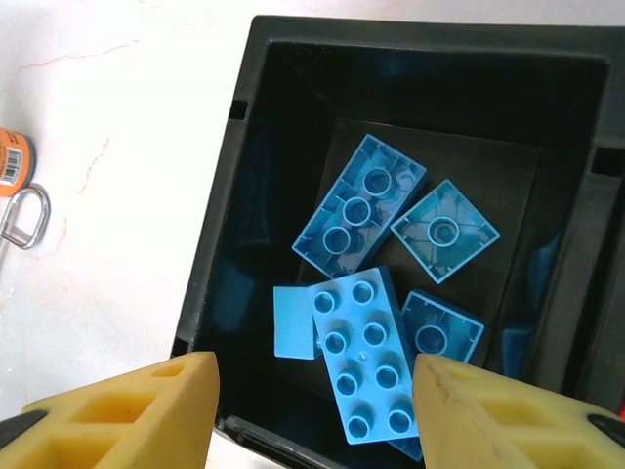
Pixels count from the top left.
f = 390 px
the depth at the blue oblong brick at pixel [366, 357]?
A. 0.09 m
B. 0.25 m
C. 0.15 m
D. 0.05 m
C. 0.15 m

Between pixel [237, 308] and pixel [311, 364], how far is it?
A. 0.22 m
B. 0.06 m
C. 0.03 m
D. 0.12 m
B. 0.06 m

What is the distance between the camera and pixel [237, 308]?
A. 0.08 m
B. 0.11 m
C. 0.16 m
D. 0.05 m
C. 0.16 m

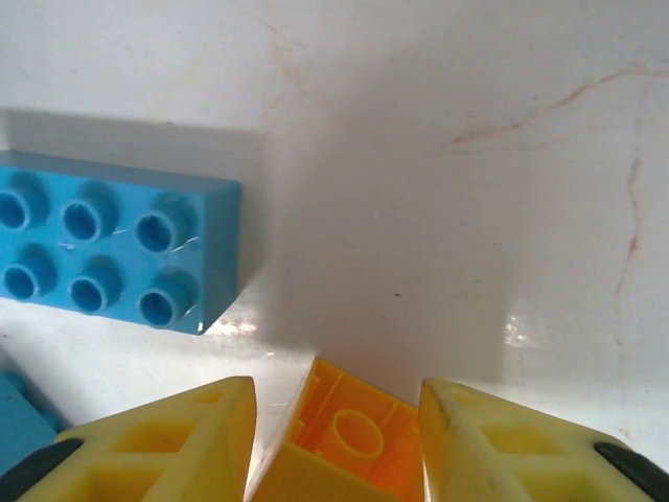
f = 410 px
the depth at the yellow-orange lego at pixel [350, 450]?
A. 0.08 m
B. 0.14 m
A. 0.08 m

Between the blue oblong lego at pixel [111, 246] and the yellow-orange lego at pixel [350, 450], how far is it?
A. 0.06 m
B. 0.03 m
A. 0.06 m

What is the distance between the camera and the blue oblong lego at pixel [111, 246]?
A. 0.05 m
B. 0.02 m
C. 0.09 m
D. 0.03 m
C. 0.09 m

